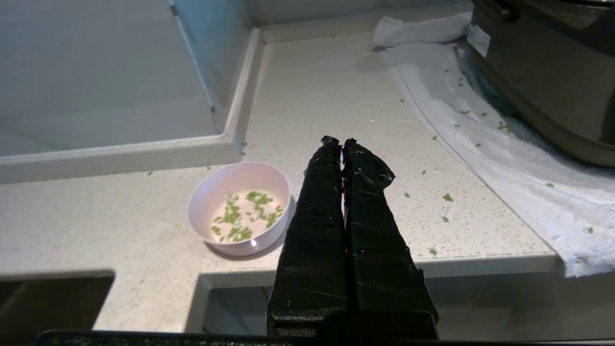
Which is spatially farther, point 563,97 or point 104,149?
point 104,149

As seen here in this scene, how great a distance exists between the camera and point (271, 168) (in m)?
0.38

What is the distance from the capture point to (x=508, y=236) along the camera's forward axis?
334 mm

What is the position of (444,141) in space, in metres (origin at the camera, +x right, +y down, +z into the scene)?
(0.194, -0.044, 0.444)

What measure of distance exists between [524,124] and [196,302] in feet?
1.58

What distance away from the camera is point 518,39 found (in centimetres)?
37.6

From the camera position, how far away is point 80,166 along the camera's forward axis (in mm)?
459

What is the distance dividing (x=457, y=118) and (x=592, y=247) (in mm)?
232

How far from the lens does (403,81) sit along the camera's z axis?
0.56 meters

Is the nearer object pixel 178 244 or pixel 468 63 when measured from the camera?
pixel 178 244

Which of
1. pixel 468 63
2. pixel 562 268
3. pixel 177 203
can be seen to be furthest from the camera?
pixel 468 63

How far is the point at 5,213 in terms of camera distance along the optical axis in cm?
43.6

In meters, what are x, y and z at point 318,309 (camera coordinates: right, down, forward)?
(0.002, 0.029, 0.067)

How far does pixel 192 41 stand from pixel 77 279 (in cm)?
31.6

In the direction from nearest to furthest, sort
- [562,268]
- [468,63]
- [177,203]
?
[562,268] < [177,203] < [468,63]

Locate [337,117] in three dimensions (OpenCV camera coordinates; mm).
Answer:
(49, -90, 513)

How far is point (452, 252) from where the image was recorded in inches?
12.89

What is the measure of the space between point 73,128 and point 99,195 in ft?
0.32

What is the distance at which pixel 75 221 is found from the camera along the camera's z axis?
1.352 feet

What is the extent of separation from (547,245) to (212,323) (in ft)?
1.22

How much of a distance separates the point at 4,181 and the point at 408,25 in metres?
0.77

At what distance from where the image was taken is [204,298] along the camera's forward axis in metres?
0.34
